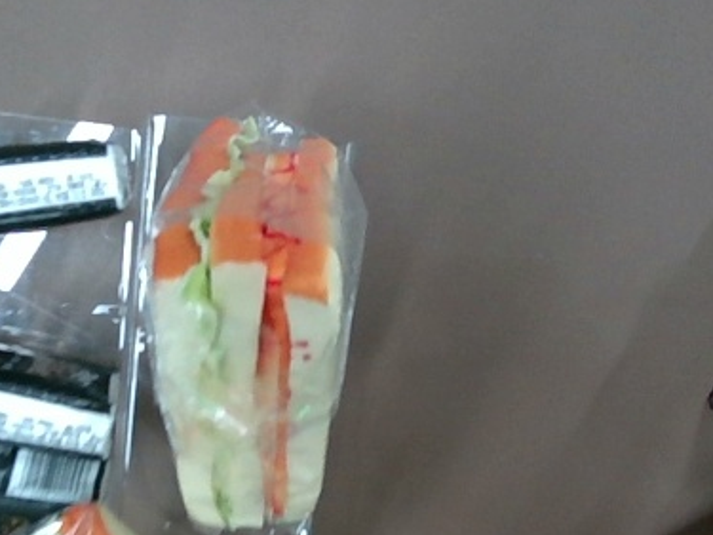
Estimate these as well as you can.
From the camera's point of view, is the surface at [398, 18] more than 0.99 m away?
nope

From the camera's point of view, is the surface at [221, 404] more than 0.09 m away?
yep

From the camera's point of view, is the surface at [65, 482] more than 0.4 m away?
nope

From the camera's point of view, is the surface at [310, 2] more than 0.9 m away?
nope

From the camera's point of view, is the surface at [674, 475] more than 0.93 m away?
nope

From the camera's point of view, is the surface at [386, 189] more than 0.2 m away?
yep

